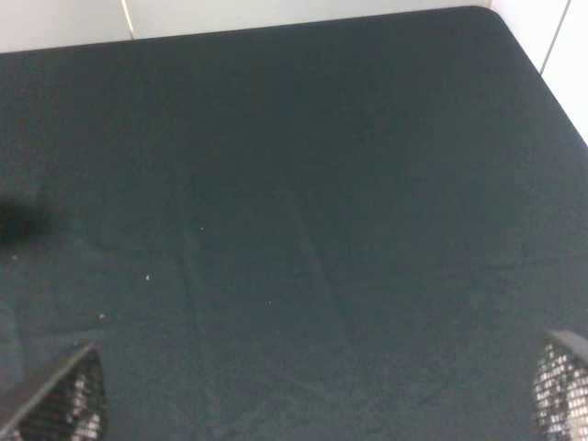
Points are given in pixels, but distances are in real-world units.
Tell me the distance between pixel (547, 45) and pixel (244, 48). Reply in plain English.
Answer:
It comes to 0.320 meters.
Estimate the distance from the camera to pixel (349, 294). Reply in plain English.
Answer:
I'd say 0.419 meters.
Estimate how far from the lens pixel (400, 418) is. Reply in plain English.
Answer:
I'd estimate 0.363 meters.
What is the depth value of pixel (244, 48)? Reply in plain English.
Answer:
Pixel (244, 48) sits about 0.620 meters away.
